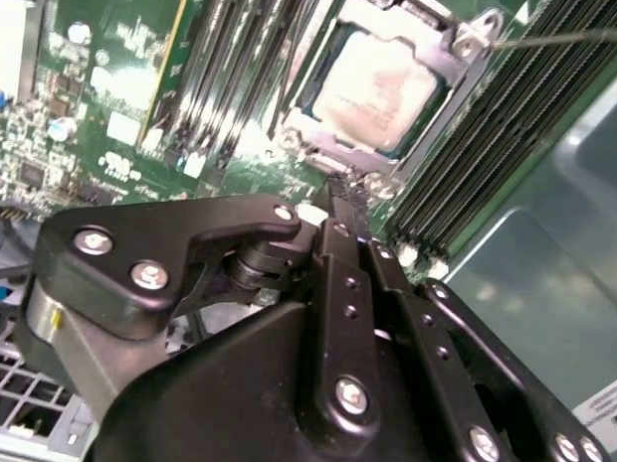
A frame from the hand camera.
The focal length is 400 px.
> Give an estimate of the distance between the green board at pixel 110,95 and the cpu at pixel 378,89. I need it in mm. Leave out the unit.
119
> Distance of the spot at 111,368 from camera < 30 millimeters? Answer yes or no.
no
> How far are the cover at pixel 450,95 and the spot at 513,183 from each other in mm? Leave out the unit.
61
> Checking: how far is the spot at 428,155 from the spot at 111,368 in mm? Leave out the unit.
167
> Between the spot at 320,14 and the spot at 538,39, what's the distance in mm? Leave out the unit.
91
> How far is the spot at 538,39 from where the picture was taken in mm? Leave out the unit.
163
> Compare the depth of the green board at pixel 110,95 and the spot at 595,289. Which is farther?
green board at pixel 110,95
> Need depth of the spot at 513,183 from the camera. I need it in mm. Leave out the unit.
199
